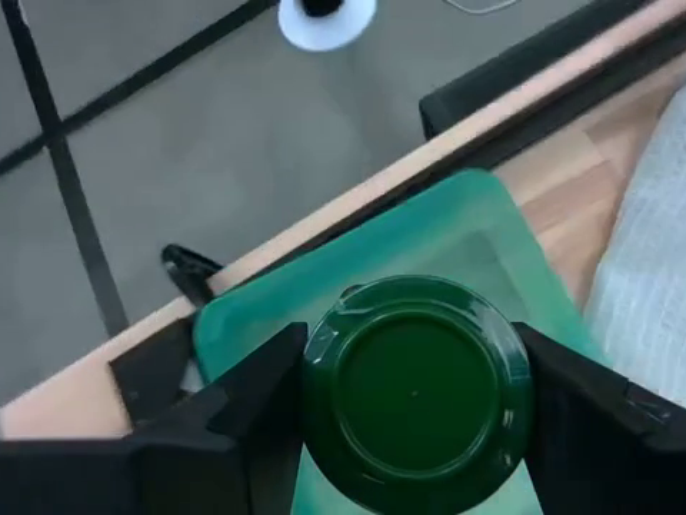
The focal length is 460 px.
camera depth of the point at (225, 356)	0.28 m
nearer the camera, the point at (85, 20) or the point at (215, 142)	the point at (215, 142)
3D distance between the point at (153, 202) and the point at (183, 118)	0.27 m
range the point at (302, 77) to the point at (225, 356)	1.20 m
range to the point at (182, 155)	1.39 m
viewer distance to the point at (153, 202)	1.38 m
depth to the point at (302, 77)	1.34 m
